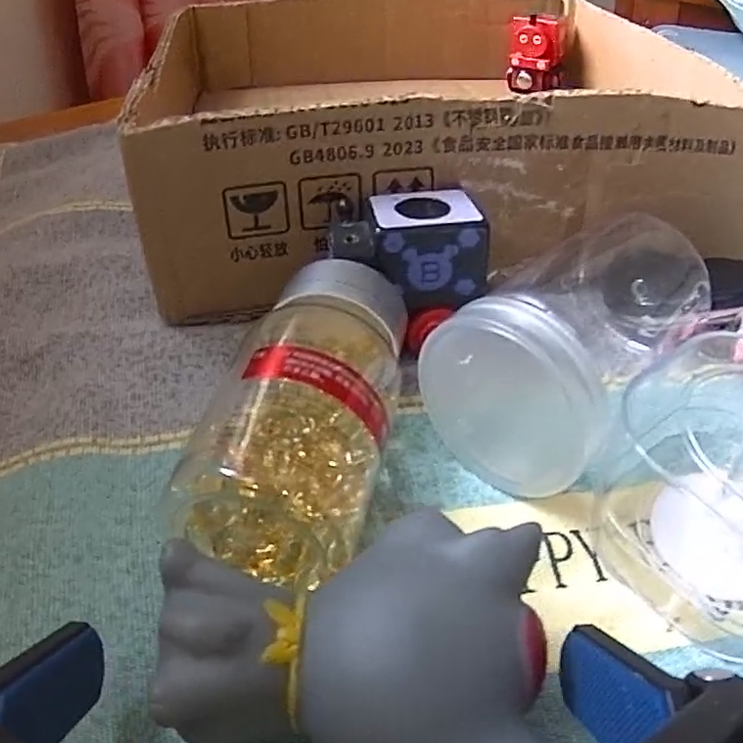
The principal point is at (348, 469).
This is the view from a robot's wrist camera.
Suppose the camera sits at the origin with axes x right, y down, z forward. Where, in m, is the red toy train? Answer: 0.121, -0.242, 0.375
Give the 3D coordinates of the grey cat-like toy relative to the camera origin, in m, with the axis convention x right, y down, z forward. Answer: 0.006, 0.033, 0.121
